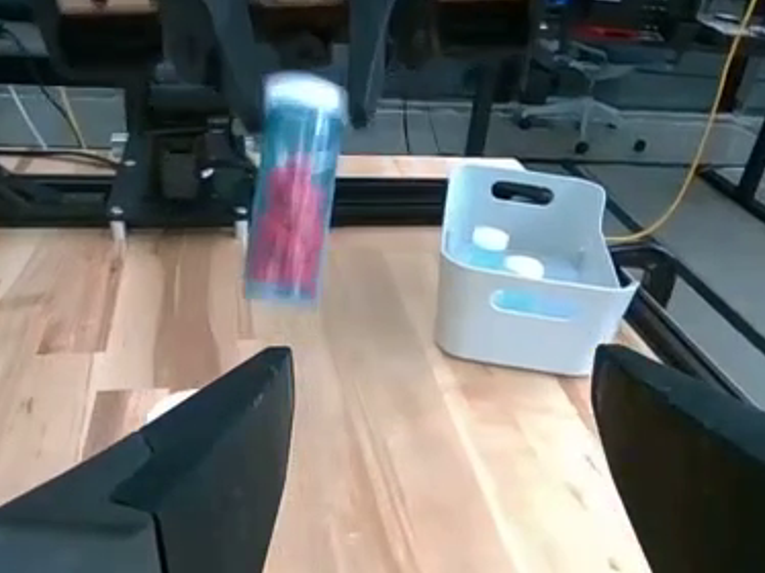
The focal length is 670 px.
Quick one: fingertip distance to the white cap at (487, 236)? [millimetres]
424 millimetres

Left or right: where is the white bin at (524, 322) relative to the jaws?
right

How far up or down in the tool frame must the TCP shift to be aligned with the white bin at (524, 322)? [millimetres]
down 147 millimetres

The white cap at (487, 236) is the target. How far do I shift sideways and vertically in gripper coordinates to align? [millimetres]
right 65 millimetres / down 112 millimetres

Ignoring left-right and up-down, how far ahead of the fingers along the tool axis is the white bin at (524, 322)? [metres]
0.320 metres

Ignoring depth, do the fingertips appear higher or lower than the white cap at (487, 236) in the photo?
lower

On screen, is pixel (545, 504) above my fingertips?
no

